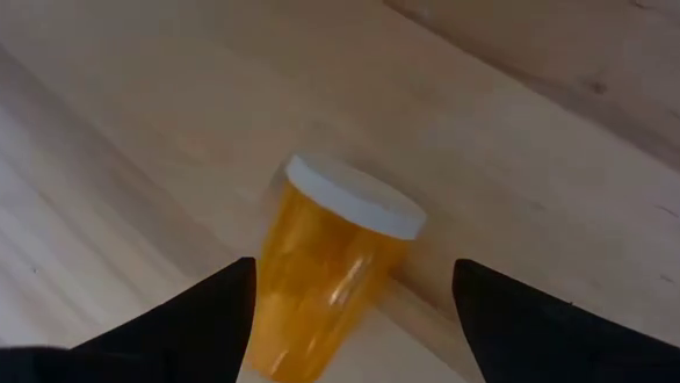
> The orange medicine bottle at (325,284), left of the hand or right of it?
Left, I think.
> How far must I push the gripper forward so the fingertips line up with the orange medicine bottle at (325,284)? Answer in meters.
0.011 meters.
